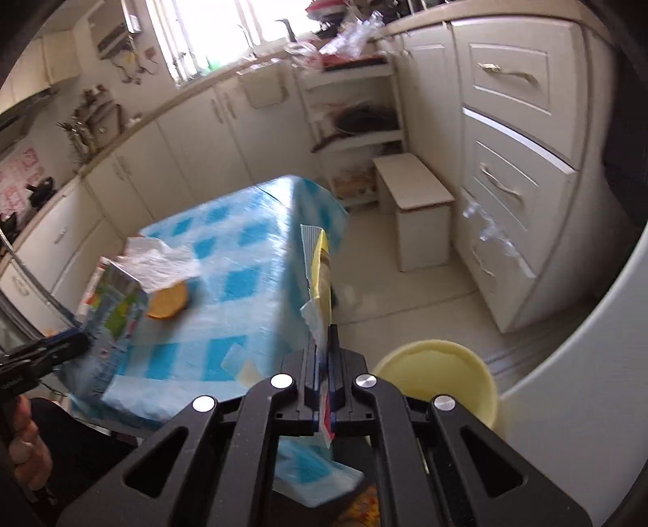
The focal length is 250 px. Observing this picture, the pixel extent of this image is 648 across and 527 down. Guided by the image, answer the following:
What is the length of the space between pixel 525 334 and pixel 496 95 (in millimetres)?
629

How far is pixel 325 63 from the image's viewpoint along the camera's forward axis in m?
0.70

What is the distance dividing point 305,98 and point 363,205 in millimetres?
554

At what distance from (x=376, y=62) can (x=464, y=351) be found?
3.048 feet

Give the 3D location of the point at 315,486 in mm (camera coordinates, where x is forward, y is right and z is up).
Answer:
(177, -8, -210)

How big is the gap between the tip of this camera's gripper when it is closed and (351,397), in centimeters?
5.4

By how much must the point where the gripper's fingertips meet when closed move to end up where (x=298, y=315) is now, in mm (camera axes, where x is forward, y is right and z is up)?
(196, -34, -22)

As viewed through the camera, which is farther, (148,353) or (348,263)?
(348,263)

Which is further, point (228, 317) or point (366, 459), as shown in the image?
point (366, 459)

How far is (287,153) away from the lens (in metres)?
1.11

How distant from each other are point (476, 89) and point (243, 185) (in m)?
1.16

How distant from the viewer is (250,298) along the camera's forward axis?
1.003ft

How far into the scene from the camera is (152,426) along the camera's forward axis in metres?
0.21

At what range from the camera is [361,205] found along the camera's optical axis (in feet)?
3.66

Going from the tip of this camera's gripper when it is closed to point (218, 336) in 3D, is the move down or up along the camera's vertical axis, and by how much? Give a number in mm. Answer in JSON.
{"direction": "down", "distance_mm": 42}

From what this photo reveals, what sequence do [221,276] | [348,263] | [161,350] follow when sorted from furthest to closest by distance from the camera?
[348,263] > [221,276] > [161,350]

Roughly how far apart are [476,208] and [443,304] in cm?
30.9

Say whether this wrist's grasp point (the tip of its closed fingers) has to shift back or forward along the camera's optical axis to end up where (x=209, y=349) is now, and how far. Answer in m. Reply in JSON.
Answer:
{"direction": "forward", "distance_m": 0.136}

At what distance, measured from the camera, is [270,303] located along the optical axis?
29.1 cm

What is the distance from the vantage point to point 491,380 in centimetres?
29.7

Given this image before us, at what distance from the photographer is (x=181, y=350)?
0.896ft

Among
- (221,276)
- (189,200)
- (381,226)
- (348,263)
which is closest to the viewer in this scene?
(221,276)

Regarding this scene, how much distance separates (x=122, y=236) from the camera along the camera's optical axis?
1337 mm

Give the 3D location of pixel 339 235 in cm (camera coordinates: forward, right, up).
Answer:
(70.8, 4.4, 10.3)

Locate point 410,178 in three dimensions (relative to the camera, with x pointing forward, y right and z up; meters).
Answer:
(0.727, 0.279, 0.299)

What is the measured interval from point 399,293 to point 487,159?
0.48 m

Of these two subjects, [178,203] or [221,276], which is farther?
[178,203]
